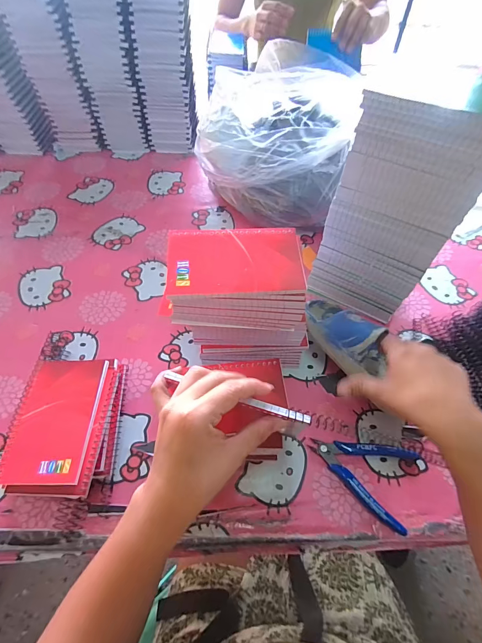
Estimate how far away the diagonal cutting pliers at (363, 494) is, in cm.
38.0
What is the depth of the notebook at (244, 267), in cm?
33.1
